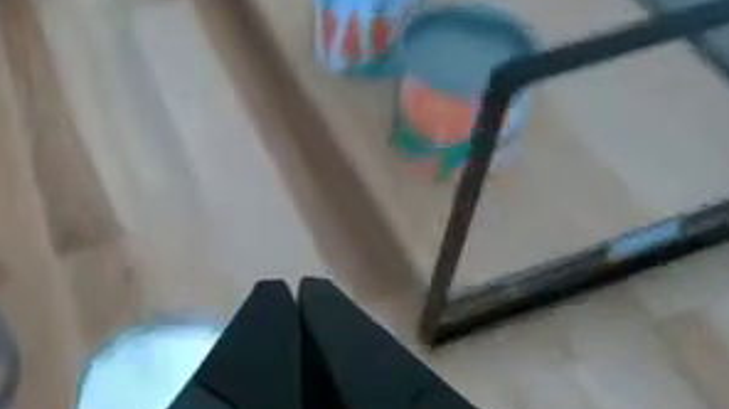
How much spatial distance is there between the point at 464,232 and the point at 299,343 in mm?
232

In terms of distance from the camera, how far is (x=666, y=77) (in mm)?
457

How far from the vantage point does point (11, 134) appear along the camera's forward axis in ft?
1.50

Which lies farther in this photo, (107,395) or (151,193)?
(151,193)

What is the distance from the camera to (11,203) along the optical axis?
425mm

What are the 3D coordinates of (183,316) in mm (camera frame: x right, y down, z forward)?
(-91, 56, 393)

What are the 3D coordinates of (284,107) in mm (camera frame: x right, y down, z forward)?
(-50, -59, 486)

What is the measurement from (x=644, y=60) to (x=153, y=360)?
31.8 cm

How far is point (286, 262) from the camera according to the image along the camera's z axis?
1.372ft

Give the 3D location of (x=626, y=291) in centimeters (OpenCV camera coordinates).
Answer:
(12.4, 4.2, 42.5)

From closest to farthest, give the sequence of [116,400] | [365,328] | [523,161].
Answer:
1. [365,328]
2. [116,400]
3. [523,161]

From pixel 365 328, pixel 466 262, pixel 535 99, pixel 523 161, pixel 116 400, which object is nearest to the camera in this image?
pixel 365 328

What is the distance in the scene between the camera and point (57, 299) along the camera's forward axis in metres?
0.39

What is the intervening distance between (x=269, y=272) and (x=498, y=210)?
0.381 feet

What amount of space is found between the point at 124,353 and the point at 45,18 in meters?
0.34

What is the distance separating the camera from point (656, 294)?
0.42 meters

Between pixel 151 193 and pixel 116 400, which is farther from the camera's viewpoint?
pixel 151 193

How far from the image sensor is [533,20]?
481mm

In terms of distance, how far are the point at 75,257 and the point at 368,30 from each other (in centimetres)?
19.4

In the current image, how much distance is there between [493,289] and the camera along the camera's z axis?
372 millimetres

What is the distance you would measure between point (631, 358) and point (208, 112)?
0.26 m

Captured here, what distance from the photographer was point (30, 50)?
50.3cm
